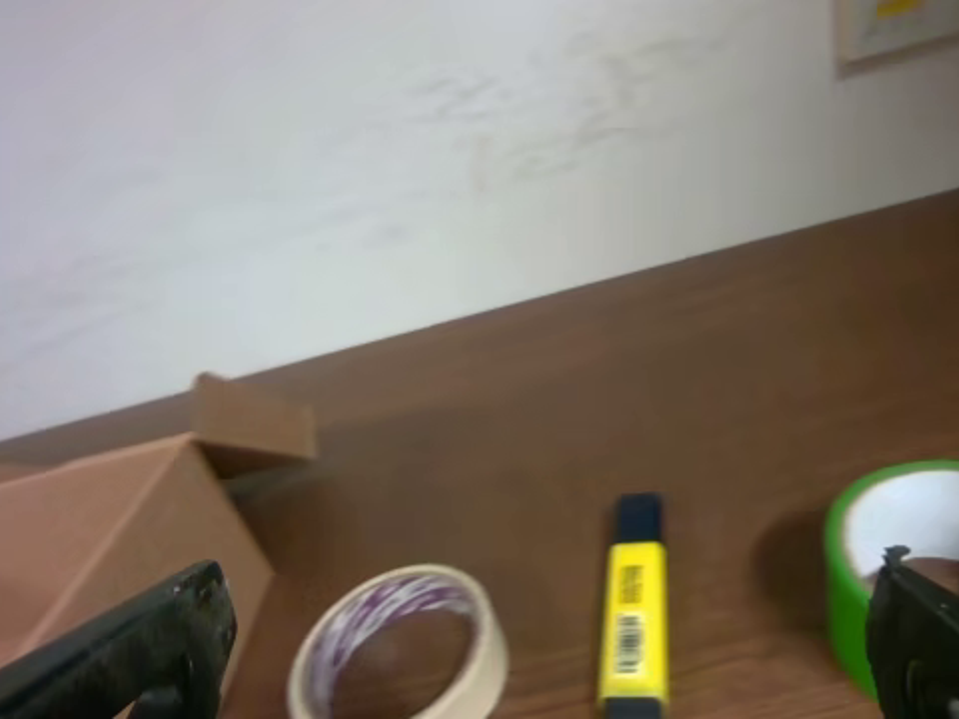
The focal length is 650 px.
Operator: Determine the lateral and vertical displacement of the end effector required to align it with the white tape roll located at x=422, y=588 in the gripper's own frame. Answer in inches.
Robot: 2.5 in left and 6.3 in down
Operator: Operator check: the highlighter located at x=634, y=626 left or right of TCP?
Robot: Right
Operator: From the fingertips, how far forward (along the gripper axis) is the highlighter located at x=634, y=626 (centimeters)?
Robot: 12.5 cm
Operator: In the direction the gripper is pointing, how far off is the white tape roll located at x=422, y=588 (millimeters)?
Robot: 167 mm
